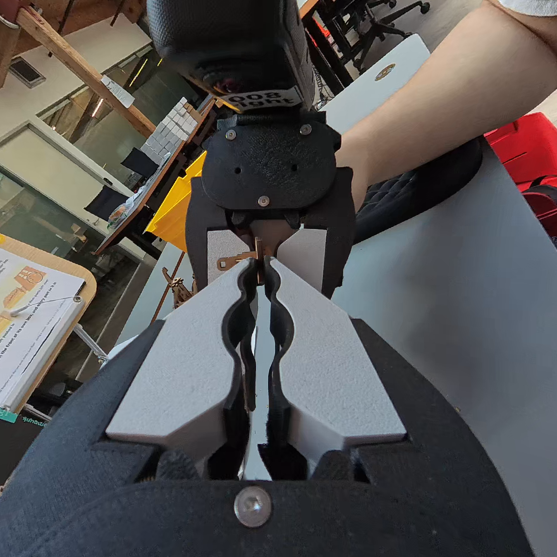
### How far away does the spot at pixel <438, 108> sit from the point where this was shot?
Approximately 26.5 cm.

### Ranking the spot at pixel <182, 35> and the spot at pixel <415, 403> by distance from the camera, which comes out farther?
The spot at pixel <182, 35>.

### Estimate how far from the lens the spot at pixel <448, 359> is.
Approximately 20.3 cm.

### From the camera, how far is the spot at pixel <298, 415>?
Approximately 6.8 cm.

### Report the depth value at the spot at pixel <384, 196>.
Approximately 31.5 cm.

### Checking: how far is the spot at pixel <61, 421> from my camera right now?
Approximately 6.4 cm.

